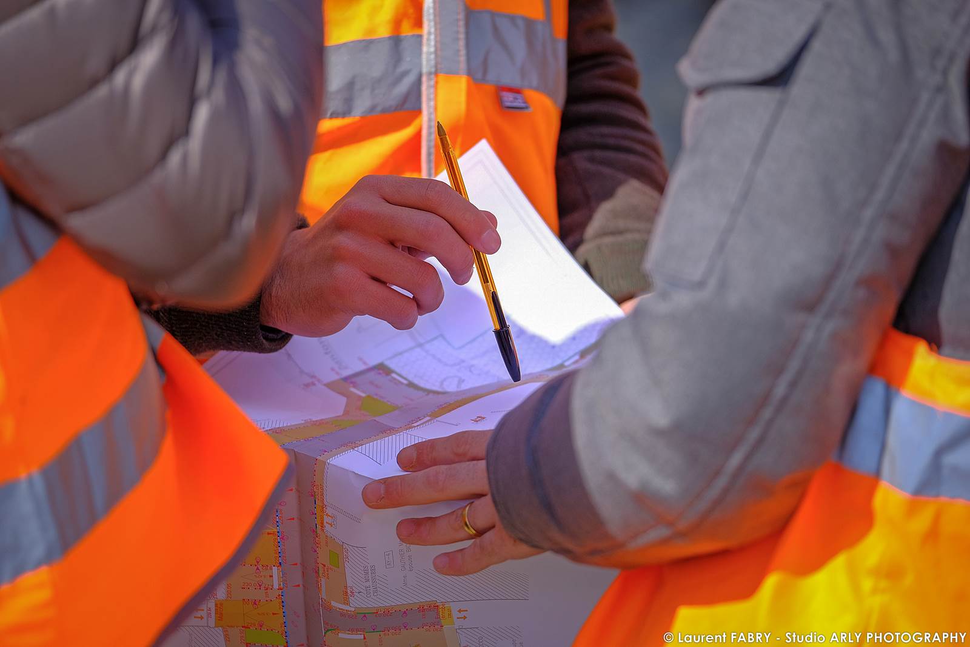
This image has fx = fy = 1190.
**the depth at the ballpoint pen at (482, 267)? Use a full sentence.**
The camera depth at the ballpoint pen at (482, 267) is 61.7 cm.

**Please tell me the depth of point (263, 156) as seen from the camera. Tell me briefly.**
The distance between the lens and point (263, 156) is 42.3 cm.

**How much further away from here is point (434, 45) than point (882, 16)? Tell me briefly.**
The extra depth of point (434, 45) over point (882, 16) is 30.9 cm.

**How much distance separates the camera from point (53, 539)? Tell me briefly.**
The picture puts point (53, 539) at a depth of 41.9 cm.

**What distance separates point (53, 539) from the ballpoint pen at (482, 267)? Use a full sentence.**
The distance of point (53, 539) from the ballpoint pen at (482, 267) is about 27.0 cm.

**How much is the distance from point (882, 16) to point (434, 45)? Use a full sentence.**
The direct distance between point (882, 16) and point (434, 45) works out to 35.5 cm.

